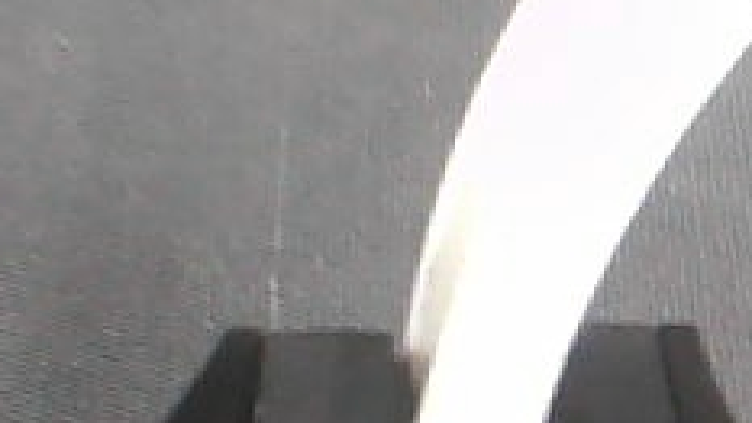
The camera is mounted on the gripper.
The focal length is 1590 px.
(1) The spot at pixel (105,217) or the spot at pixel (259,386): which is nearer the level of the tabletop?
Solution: The spot at pixel (105,217).
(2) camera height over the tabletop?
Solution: Roughly 13.3 in.
